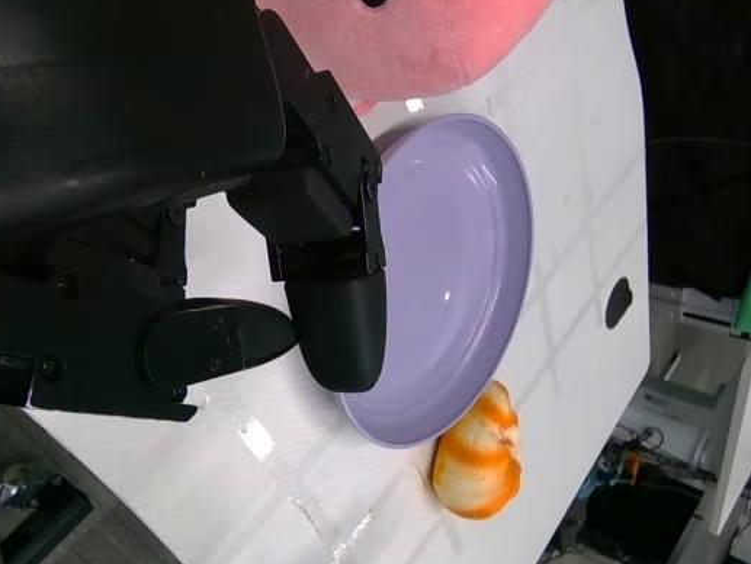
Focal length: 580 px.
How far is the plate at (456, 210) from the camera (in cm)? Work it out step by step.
True size ≈ 20.3 cm
Edges: (414, 445), (474, 115)
Apparent size = √((474 − 414)² + (445 − 115)²) = 335 px
Distance = focal length × true size ÷ apparent size = 580 × 20.3 ÷ 335 = 35.1 cm
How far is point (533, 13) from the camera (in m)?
0.199
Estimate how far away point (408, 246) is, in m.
0.348
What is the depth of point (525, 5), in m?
0.192
